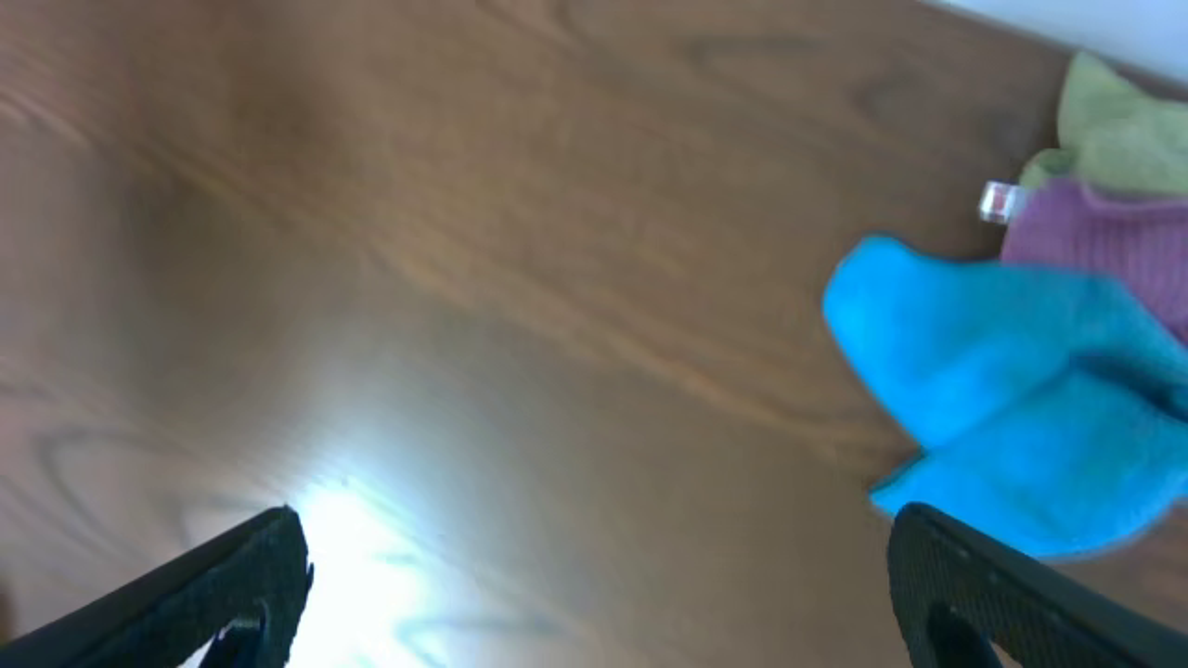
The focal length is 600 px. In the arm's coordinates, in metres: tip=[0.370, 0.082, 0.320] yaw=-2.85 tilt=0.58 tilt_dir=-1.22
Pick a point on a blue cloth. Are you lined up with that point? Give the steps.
Blue cloth: pixel (1016, 360)
Going straight down, the gripper lands at: (608, 454)
Offset right in the picture ~ 0.259 m
Offset up in the picture ~ 0.062 m
Picture right, in the arm's axes = (cos(yaw), sin(yaw)) = (cos(-2.85), sin(-2.85)) = (-0.958, -0.287)
Picture up, in the arm's axes = (-sin(yaw), cos(yaw)) = (0.287, -0.958)
Move = offset right * picture right + offset up * picture up = 0.259 * (-0.958, -0.287) + 0.062 * (0.287, -0.958) = (-0.230, -0.134) m
Target = tip + move = (0.370, 0.082) + (-0.230, -0.134) = (0.140, -0.052) m
Length of the move = sqrt((-0.230)**2 + (-0.134)**2) = 0.266 m
Lined up (within 0.02 m)? 0.266 >= 0.02, so no
